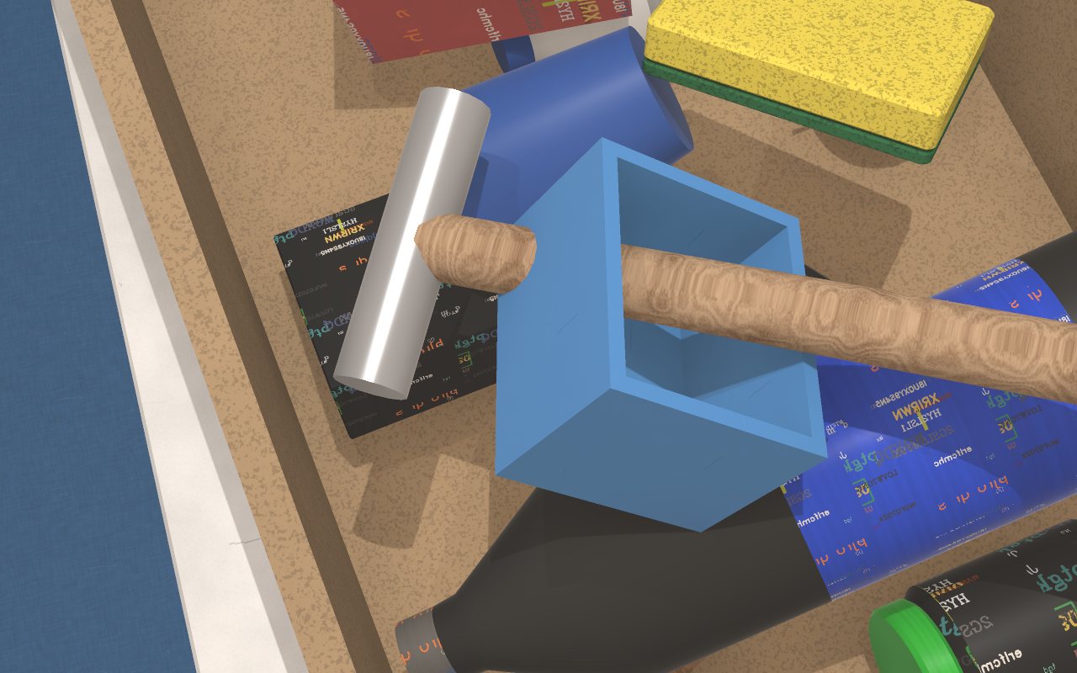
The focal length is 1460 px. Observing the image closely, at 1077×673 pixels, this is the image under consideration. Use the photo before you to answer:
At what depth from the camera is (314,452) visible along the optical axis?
66.1 cm

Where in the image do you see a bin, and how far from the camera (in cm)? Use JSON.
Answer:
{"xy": [580, 353], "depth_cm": 44.8}

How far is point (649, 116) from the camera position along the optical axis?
558mm

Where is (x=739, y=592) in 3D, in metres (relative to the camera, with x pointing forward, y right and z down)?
(0.516, 0.071, 0.091)

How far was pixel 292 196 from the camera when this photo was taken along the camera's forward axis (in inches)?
27.52

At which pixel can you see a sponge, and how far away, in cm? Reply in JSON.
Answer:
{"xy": [829, 62], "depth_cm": 52.7}

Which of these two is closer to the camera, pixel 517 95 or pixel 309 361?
pixel 517 95

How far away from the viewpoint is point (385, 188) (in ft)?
2.300

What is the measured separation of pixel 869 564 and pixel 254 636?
0.275m

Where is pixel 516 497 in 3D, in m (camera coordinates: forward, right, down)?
(0.656, -0.010, 0.073)

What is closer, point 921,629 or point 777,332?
point 777,332

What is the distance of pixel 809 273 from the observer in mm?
682

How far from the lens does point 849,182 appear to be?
0.706 meters

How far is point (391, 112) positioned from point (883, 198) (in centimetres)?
24.3

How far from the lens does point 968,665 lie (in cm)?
57.1

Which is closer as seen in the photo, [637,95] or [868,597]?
[637,95]

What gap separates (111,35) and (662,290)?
200 mm

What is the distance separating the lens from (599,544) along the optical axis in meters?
0.518

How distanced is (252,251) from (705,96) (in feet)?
0.766
